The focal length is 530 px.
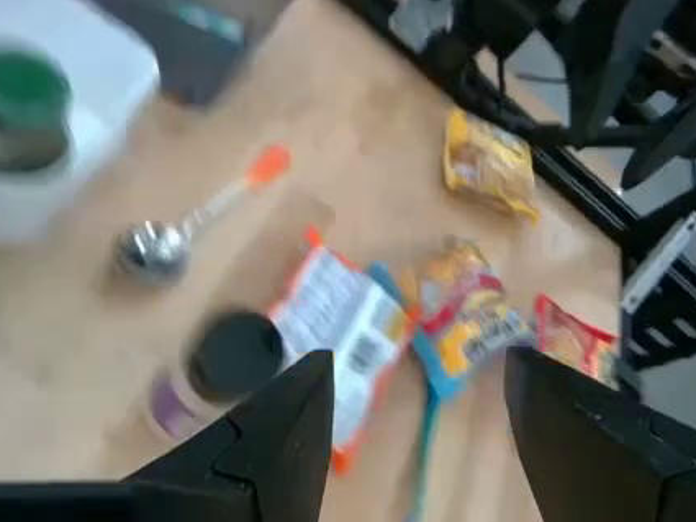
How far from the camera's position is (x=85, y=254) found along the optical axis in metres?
0.34

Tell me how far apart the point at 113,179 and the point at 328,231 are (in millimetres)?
171

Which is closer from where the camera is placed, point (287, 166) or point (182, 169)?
point (182, 169)

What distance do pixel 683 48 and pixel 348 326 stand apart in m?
0.25

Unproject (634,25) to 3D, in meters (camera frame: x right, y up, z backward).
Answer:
(0.124, 0.102, -0.226)

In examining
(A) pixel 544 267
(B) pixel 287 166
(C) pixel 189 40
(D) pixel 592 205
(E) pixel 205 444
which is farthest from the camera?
(D) pixel 592 205

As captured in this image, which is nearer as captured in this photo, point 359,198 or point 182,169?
point 182,169

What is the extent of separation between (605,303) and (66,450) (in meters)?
0.59

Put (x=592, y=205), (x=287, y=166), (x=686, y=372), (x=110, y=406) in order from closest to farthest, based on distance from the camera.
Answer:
1. (x=110, y=406)
2. (x=287, y=166)
3. (x=592, y=205)
4. (x=686, y=372)

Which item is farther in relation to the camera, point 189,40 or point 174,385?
point 189,40

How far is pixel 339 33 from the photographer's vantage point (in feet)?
1.98

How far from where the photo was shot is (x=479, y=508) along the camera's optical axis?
406mm

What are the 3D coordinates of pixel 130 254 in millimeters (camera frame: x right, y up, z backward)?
(-135, 4, -333)

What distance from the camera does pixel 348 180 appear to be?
49.9cm

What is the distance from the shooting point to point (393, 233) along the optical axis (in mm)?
499

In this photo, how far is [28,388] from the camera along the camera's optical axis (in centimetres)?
29.3

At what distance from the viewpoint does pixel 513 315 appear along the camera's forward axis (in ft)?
1.57

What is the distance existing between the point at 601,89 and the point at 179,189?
295 millimetres

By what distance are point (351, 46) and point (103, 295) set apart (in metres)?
0.41

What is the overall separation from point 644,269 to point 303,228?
18.97 inches

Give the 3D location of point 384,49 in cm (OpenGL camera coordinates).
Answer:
(4.3, 25.2, -63.6)

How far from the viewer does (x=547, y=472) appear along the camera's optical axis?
0.09 metres

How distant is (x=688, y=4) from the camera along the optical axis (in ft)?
0.77
